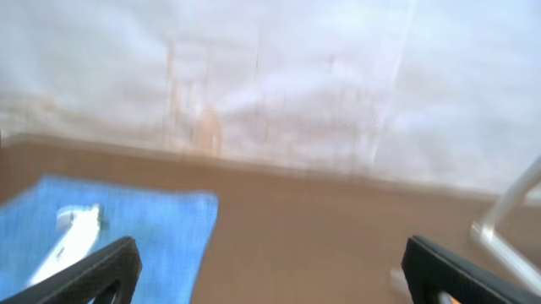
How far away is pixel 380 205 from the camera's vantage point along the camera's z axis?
54.0 centimetres

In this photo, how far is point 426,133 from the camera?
62.3 cm

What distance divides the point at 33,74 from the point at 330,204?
680mm

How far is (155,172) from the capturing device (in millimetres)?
538

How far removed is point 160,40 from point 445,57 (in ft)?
1.948

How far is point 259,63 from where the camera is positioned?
1.887 ft

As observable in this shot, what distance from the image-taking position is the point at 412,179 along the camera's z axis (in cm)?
66.0

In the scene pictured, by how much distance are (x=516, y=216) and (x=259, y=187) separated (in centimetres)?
54.9

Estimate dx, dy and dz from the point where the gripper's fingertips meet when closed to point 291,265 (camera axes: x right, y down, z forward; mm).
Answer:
(35, 115, 269)

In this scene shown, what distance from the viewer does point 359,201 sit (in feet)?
1.791

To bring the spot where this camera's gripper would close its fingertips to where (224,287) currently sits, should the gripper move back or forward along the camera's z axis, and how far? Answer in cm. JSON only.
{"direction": "forward", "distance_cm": 22.1}

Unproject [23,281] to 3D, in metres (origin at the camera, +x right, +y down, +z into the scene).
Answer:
(-0.255, 0.136, 0.287)

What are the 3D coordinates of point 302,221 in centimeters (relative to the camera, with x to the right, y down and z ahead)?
(6.3, 11.5, 45.7)

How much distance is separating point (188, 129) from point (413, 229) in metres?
0.497

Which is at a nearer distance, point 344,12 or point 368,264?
point 368,264

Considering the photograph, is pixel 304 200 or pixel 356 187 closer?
pixel 304 200

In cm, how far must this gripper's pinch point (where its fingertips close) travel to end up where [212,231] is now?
32.6

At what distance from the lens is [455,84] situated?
1.929 feet

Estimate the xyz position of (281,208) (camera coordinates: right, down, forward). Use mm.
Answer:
(29, 98, 485)

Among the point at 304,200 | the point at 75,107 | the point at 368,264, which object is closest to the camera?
the point at 368,264

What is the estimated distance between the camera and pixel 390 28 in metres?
0.551

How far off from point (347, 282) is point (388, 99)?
1.347 ft

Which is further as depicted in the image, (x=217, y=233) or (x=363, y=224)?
(x=363, y=224)

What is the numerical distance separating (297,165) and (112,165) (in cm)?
39.4

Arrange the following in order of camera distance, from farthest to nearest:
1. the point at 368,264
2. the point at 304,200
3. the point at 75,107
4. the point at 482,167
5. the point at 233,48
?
the point at 482,167 → the point at 75,107 → the point at 233,48 → the point at 304,200 → the point at 368,264

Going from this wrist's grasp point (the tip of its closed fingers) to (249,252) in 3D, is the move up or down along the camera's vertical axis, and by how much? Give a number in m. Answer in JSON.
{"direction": "down", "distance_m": 0.102}

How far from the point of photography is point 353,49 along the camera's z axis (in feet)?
1.851
